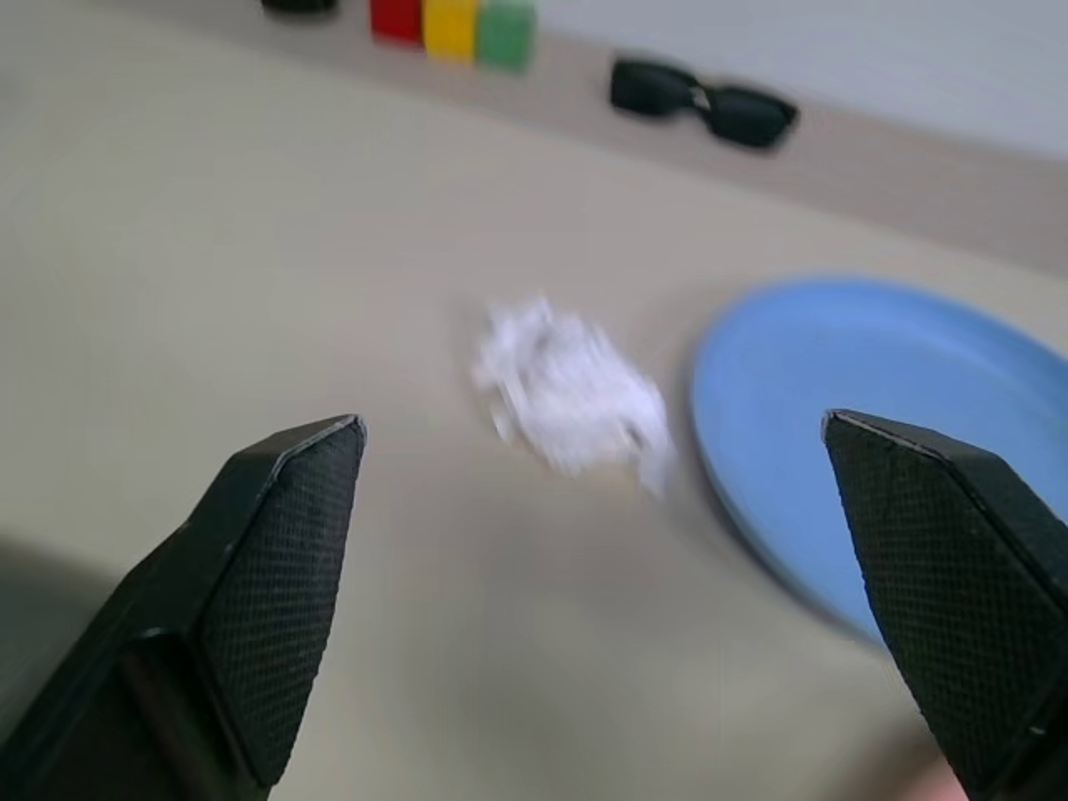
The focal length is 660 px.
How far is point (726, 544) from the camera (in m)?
0.24
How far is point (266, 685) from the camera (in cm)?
6.7
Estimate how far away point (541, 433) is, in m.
0.27
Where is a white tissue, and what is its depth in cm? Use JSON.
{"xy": [573, 396], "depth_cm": 25.8}
